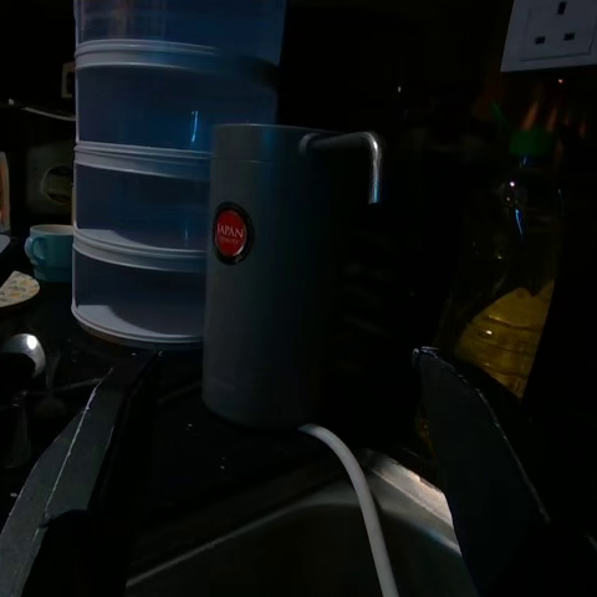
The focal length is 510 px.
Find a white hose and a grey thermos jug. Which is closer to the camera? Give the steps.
White hose: pixel (326, 435), depth ≈ 40.9 cm
Grey thermos jug: pixel (281, 187), depth ≈ 36.3 cm
Compare the depths: 36.3 < 40.9
Closer to the camera: grey thermos jug
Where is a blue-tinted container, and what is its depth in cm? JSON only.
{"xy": [171, 24], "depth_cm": 49.1}
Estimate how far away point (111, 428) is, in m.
0.078
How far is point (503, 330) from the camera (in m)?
0.385
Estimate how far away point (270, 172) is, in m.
0.364
